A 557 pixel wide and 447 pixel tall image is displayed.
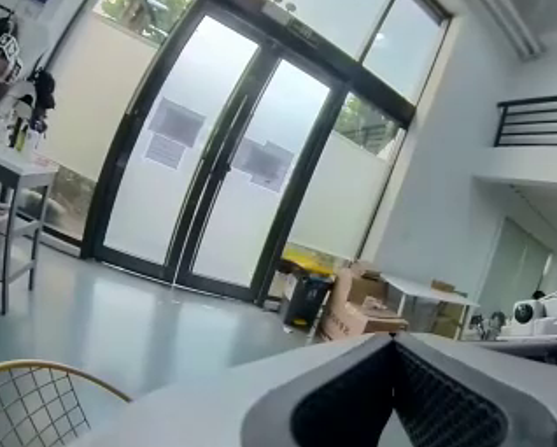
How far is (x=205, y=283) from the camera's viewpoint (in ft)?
8.452

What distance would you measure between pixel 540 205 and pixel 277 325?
4274 mm

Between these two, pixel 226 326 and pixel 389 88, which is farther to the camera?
pixel 389 88

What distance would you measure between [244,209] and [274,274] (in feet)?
2.203

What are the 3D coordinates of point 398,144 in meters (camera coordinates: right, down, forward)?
(1.343, -0.933, 2.774)

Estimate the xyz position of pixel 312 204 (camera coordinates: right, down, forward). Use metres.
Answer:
(0.334, -0.193, 2.693)

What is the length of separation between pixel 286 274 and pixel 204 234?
0.841 meters

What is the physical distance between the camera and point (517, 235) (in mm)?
3288

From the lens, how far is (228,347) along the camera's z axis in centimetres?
188.7

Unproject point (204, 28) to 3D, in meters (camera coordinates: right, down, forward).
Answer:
(-0.787, -1.668, 2.155)

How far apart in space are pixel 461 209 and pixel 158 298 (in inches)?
133.77

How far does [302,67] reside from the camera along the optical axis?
7.816ft

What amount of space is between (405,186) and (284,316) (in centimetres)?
181.7

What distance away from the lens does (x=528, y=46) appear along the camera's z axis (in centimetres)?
221.2

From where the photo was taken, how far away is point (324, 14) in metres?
2.295

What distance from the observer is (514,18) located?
1993mm

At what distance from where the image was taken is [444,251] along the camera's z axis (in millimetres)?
2854

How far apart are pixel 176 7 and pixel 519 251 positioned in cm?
593.7

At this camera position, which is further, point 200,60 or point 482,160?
point 482,160

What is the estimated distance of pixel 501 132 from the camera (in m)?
2.572
